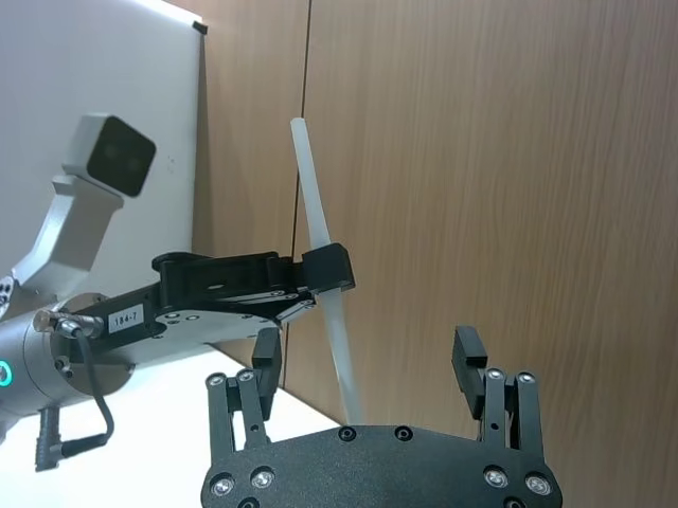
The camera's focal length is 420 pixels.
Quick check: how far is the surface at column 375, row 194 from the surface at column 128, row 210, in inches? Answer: about 21.7 in
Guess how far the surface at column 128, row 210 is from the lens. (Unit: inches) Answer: about 32.9 in
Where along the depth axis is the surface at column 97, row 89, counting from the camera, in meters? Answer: about 0.753 m
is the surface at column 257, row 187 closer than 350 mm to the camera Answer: nope
